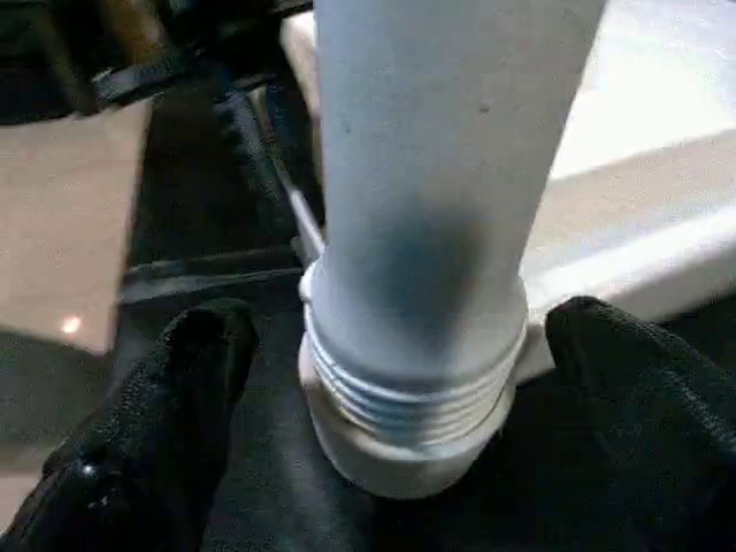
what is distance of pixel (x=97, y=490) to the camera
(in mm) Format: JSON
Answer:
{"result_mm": 58}
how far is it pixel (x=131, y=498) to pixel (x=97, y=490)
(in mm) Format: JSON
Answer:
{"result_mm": 5}
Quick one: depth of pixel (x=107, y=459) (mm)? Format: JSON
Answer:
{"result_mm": 60}
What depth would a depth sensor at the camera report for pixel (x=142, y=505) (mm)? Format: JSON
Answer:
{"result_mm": 62}
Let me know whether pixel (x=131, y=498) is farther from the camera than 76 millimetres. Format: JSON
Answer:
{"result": false}
